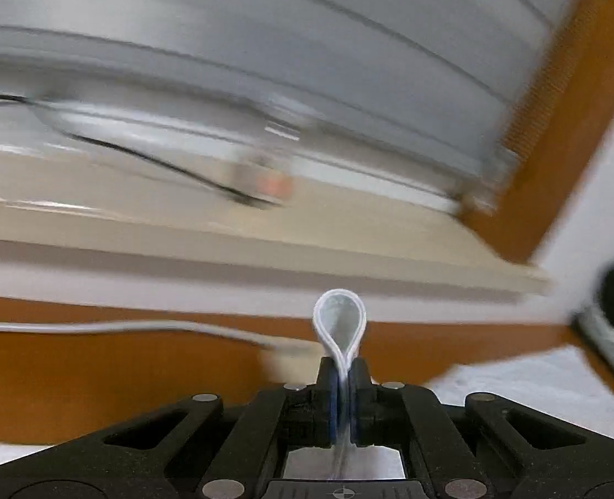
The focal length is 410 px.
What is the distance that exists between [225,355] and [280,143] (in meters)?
0.177

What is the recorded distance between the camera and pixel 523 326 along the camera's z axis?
59.6 cm

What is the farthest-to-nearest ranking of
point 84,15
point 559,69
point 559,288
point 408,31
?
point 559,288, point 559,69, point 408,31, point 84,15

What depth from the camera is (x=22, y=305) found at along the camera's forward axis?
0.278 meters

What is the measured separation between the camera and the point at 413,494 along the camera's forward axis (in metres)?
0.058

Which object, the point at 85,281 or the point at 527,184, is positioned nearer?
the point at 85,281

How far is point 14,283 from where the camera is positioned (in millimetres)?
275

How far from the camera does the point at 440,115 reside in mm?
411

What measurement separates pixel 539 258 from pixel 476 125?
0.212 meters

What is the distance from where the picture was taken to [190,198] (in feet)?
0.961

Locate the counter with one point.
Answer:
(75,382)

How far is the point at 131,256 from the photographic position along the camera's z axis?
1.014 feet

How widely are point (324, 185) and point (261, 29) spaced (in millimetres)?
178

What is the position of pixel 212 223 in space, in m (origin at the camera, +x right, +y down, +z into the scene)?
(-0.066, -0.018, 0.282)

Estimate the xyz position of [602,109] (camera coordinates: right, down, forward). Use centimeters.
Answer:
(33.7, -16.9, 37.2)

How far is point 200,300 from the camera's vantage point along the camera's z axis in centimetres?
35.5

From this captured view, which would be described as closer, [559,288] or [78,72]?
[78,72]

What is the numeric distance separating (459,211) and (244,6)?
0.373 metres
